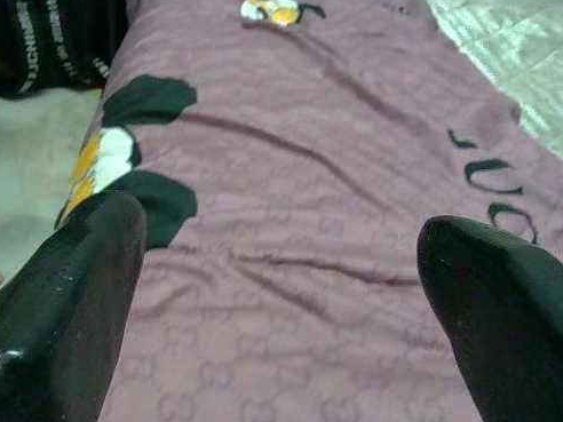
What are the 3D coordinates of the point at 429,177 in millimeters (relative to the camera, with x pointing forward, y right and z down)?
(369, 115, -26)

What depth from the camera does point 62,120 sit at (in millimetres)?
1005

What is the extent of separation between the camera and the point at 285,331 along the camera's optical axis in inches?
9.47

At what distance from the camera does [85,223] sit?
3.05 inches

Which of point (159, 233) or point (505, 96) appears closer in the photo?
point (159, 233)

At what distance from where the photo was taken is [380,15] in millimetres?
638

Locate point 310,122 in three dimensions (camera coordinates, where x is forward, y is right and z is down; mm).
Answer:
(409, 25, -78)

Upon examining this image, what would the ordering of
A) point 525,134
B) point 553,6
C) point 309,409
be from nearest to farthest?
point 309,409 → point 525,134 → point 553,6

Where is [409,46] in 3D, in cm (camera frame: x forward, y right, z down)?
(56.7, 15.4, -20.1)

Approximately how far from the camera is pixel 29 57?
956mm

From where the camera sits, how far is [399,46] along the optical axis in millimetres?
563

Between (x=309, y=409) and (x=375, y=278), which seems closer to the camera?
(x=309, y=409)

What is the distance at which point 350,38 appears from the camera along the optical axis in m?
0.562

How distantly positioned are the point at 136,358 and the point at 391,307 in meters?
0.140

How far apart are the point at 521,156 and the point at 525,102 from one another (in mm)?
215

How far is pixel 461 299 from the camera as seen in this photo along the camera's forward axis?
0.087 metres

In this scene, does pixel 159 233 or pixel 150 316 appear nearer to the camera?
pixel 150 316

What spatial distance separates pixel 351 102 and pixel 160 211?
235 mm

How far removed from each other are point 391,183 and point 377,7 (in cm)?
40.7

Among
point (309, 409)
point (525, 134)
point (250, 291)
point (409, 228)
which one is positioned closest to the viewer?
point (309, 409)

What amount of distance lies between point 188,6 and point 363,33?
0.224 m

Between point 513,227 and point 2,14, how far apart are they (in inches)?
40.35

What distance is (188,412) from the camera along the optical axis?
19.2 centimetres
